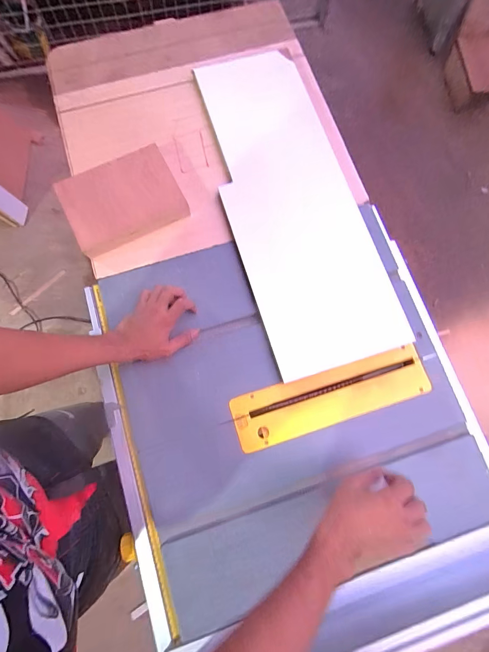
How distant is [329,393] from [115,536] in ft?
1.502

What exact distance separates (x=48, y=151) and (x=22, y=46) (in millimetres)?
446

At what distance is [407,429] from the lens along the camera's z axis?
55.4cm

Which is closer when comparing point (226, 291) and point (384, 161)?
point (226, 291)

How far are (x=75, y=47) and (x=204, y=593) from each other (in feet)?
3.614

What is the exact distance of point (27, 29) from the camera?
1384 millimetres

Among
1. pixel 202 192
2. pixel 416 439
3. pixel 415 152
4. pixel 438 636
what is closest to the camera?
pixel 438 636

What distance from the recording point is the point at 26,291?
53.08 inches

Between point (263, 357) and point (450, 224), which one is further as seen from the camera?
point (450, 224)

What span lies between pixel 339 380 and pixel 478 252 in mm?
1482

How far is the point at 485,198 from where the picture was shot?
1608 millimetres

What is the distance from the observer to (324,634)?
0.443 meters

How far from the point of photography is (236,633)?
1.083 feet

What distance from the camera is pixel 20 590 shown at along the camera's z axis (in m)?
0.214

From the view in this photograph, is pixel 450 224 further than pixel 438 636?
Yes

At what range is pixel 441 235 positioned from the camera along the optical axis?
5.229ft

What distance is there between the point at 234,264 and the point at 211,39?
0.588m

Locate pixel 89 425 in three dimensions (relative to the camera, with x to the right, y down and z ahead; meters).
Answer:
(-0.340, 0.219, 0.687)

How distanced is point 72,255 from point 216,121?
103.2 cm

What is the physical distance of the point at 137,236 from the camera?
1.976 ft

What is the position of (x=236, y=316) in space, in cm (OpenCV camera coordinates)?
(-1.5, -1.7, 59.3)

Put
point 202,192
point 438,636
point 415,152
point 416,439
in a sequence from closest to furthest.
point 438,636
point 416,439
point 202,192
point 415,152

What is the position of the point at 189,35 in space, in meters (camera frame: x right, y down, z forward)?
(-0.133, -0.698, 0.751)
